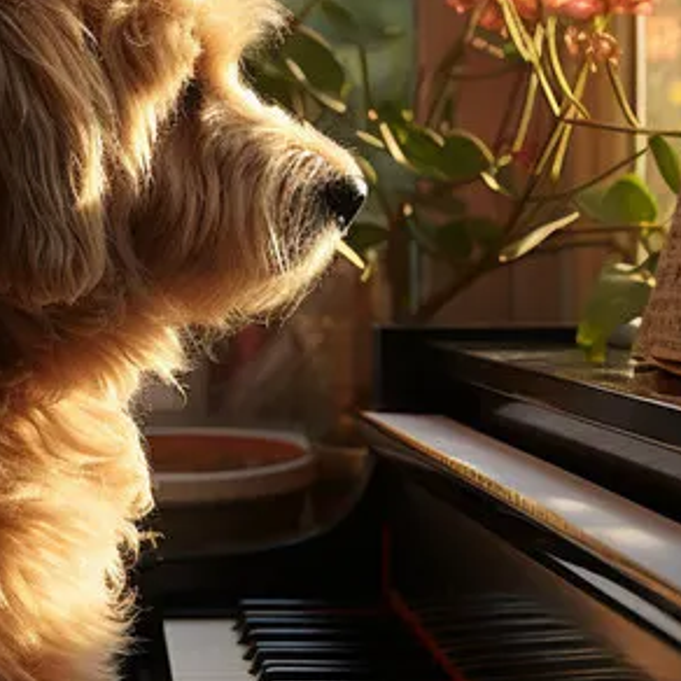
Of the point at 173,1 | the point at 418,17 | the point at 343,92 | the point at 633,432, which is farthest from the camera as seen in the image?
the point at 418,17

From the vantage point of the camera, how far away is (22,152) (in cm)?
121

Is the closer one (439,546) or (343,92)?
(439,546)

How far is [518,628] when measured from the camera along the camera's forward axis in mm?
1208

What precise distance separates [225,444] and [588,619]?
1.15 m

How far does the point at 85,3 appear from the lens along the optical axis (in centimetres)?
133

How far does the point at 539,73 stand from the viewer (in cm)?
183

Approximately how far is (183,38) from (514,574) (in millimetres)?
540

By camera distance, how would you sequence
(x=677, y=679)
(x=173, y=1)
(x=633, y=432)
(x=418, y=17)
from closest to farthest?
(x=677, y=679) → (x=633, y=432) → (x=173, y=1) → (x=418, y=17)

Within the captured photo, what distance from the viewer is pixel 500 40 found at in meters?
2.33

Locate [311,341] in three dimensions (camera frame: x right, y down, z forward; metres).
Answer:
(-0.04, 0.00, 2.36)

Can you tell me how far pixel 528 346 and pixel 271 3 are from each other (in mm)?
447

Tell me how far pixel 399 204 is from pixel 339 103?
0.49 feet

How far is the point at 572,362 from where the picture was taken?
149 centimetres

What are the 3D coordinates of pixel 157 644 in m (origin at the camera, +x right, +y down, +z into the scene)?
(-0.20, 0.33, 1.71)

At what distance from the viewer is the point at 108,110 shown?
1318mm

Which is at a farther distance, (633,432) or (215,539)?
(215,539)

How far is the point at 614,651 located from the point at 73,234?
20.1 inches

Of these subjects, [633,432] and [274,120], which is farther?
[274,120]

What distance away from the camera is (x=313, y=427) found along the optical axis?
2.39m

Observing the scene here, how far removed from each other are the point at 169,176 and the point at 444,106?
932 millimetres

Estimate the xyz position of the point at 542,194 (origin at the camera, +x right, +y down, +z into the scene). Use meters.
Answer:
(0.26, -0.19, 2.09)

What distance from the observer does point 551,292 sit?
2.44m
